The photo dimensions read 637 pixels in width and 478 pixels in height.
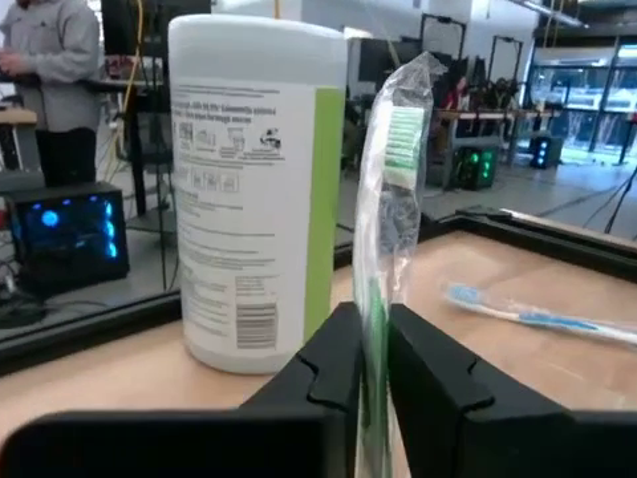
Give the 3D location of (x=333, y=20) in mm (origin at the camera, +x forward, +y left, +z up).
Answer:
(5268, -192, 2674)

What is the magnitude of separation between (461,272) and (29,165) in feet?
7.901

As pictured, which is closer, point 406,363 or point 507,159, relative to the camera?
point 406,363

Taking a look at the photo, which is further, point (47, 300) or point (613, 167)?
point (613, 167)

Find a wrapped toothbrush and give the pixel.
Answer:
[384,199]

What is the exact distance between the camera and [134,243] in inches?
108.30

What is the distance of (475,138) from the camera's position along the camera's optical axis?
4601 millimetres

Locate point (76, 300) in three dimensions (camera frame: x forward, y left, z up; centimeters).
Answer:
(205.5, 114.5, -29.3)

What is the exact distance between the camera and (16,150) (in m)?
2.237

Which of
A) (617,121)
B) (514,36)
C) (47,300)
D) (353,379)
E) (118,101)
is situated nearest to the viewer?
(353,379)

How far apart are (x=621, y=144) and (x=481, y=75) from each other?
171.3 centimetres

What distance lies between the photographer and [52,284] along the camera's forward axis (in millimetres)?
2097

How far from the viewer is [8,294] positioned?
2.023 metres

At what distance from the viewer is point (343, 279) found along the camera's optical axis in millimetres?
433

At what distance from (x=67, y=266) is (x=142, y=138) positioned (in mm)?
1049

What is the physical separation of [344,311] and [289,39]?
6.71 inches

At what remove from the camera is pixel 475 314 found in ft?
1.241

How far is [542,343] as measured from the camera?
33.5 centimetres
